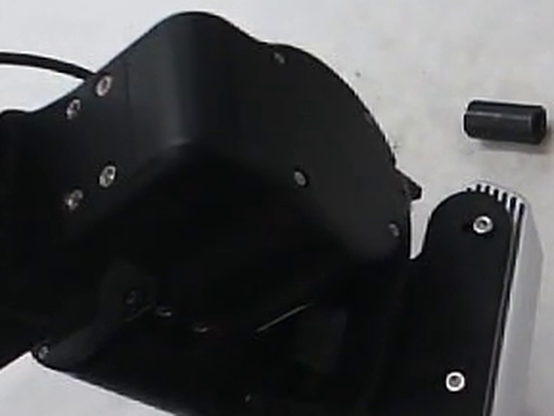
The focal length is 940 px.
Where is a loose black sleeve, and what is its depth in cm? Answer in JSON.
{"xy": [507, 125], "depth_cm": 41.8}
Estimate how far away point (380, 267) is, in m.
0.25
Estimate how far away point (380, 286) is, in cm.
24.7
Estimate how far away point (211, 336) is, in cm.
24.2
